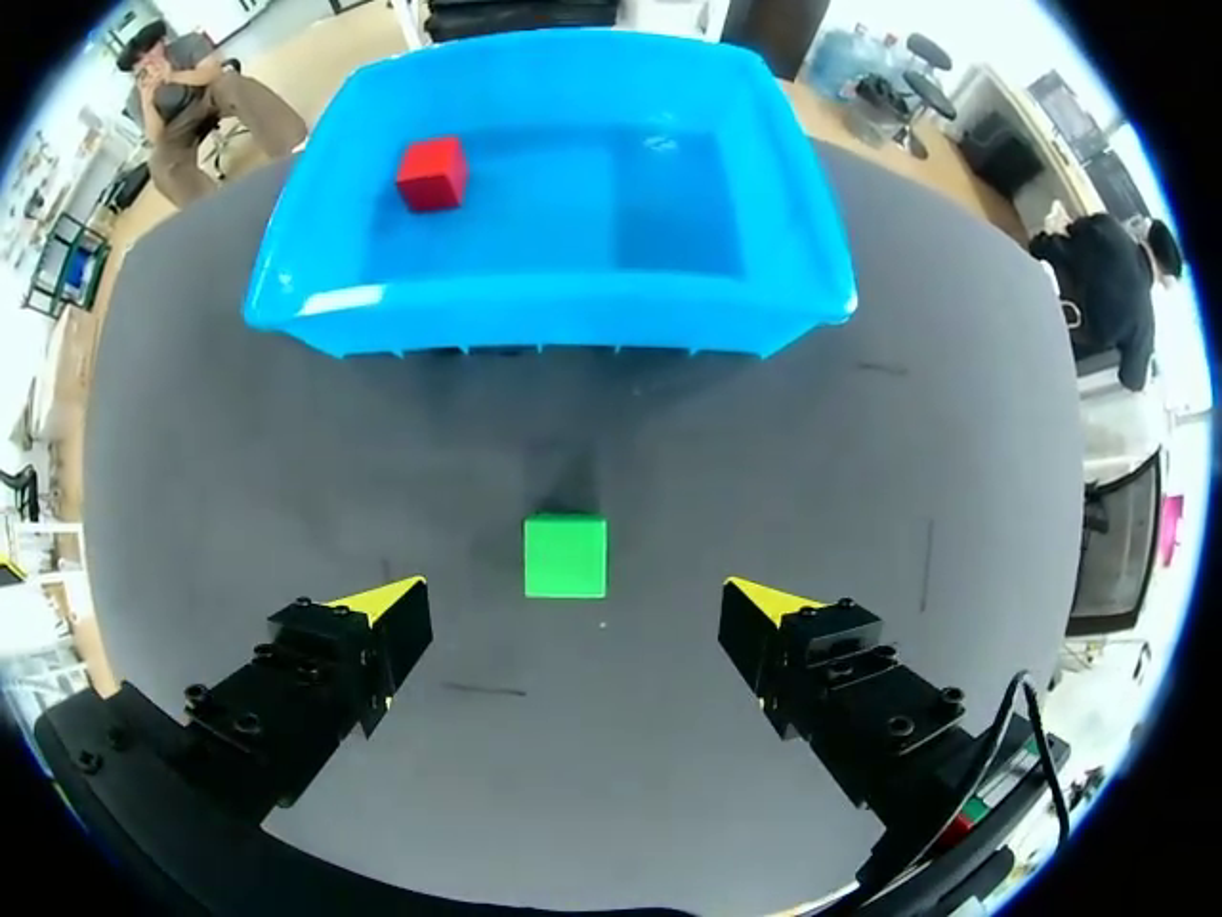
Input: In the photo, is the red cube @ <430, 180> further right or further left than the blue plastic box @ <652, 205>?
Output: Left
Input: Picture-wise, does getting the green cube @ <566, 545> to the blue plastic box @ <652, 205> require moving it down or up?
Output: Up
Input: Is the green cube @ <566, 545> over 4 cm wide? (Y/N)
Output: N
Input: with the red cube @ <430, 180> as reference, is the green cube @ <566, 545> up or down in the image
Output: Down
